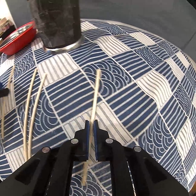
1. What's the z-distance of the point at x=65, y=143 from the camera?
7.1 cm
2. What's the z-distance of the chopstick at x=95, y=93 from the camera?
14.7 cm
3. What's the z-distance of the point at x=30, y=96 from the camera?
13.7 cm
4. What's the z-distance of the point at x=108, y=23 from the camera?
26.9 cm
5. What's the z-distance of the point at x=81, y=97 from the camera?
14.3 cm
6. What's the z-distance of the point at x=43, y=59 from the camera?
17.4 cm
